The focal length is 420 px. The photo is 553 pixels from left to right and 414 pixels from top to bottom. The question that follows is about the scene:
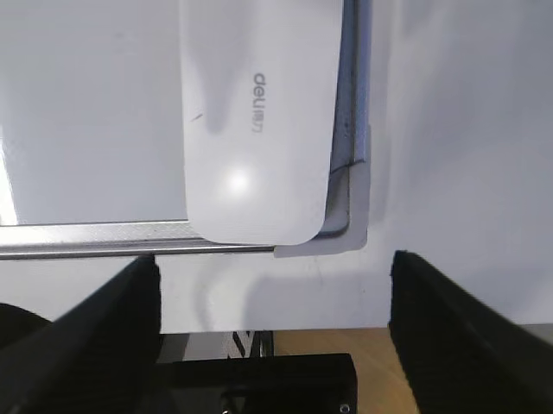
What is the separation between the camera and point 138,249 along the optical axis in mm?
221

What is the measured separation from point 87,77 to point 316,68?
107mm

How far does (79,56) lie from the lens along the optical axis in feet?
0.638

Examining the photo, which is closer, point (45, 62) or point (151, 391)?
point (45, 62)

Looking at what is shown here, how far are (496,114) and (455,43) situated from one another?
0.041 m

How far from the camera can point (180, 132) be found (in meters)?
0.205

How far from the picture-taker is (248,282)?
23.9 centimetres

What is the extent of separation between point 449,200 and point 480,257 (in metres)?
0.040

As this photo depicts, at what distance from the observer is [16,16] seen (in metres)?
0.189

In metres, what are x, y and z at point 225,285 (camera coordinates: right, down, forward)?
(-0.030, 0.053, 0.240)

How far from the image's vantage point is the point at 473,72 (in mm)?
203

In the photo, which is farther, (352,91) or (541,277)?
(541,277)

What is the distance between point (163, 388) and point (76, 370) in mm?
221

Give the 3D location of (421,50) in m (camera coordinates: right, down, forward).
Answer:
(0.067, -0.066, 0.200)

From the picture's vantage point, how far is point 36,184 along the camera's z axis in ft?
0.700

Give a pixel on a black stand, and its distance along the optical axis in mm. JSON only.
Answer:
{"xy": [260, 379], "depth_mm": 273}

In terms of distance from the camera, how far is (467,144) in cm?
21.5

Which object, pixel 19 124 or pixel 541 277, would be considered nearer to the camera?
pixel 19 124

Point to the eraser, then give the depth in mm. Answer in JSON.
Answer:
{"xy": [260, 113], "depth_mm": 174}
